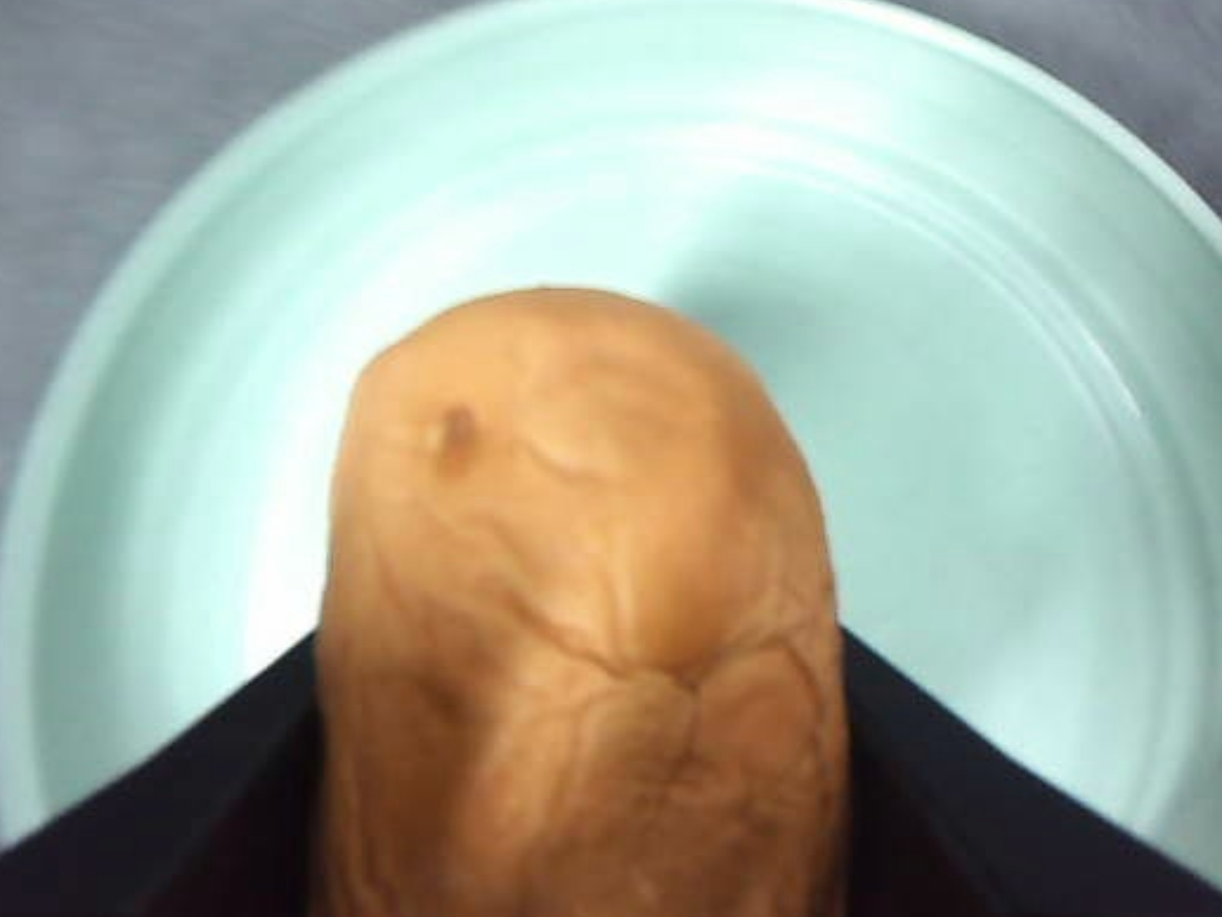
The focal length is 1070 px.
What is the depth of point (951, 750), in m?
0.09
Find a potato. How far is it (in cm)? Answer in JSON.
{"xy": [585, 696], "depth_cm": 8.1}
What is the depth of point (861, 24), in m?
0.17
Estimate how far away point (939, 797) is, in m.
0.08
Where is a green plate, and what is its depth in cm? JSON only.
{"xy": [1036, 372], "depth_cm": 16.9}
